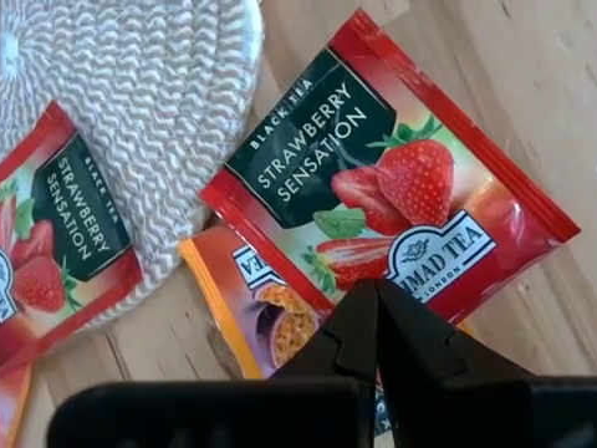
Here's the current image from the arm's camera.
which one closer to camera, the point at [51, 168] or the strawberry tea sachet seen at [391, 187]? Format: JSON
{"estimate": "strawberry tea sachet seen at [391, 187]"}
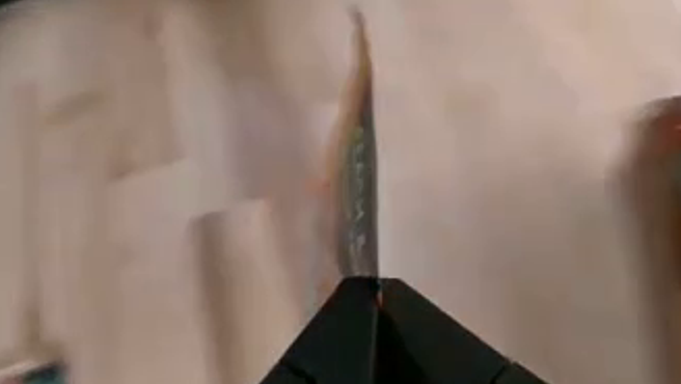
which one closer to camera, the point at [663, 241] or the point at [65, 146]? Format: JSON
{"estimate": "point at [663, 241]"}
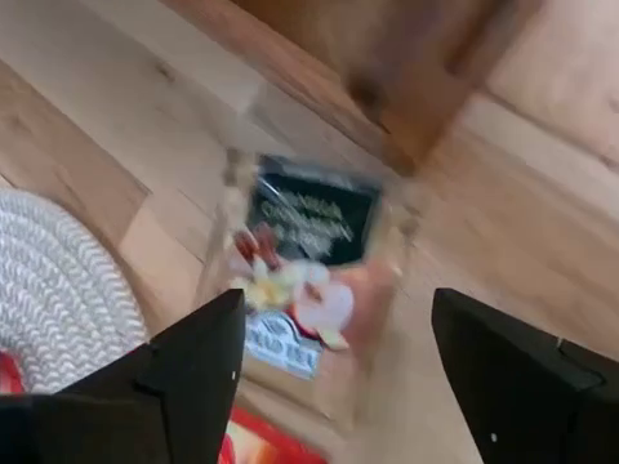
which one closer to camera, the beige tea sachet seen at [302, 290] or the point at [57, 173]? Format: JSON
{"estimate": "beige tea sachet seen at [302, 290]"}
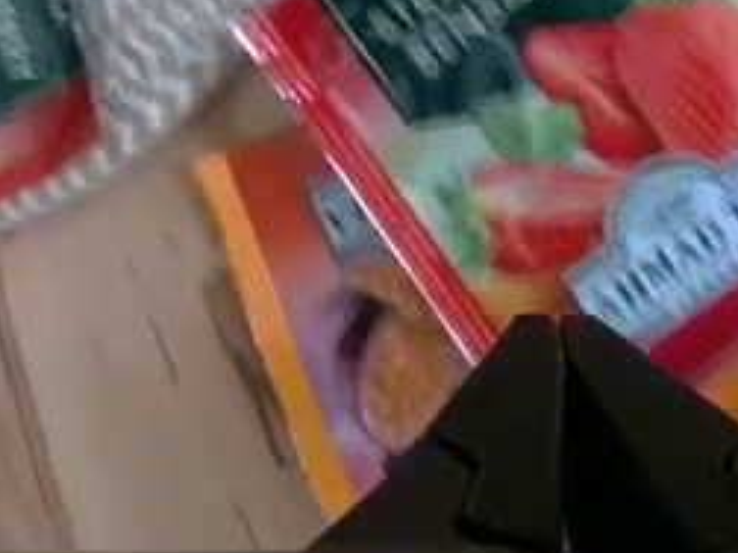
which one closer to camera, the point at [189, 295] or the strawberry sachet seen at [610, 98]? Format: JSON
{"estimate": "strawberry sachet seen at [610, 98]"}
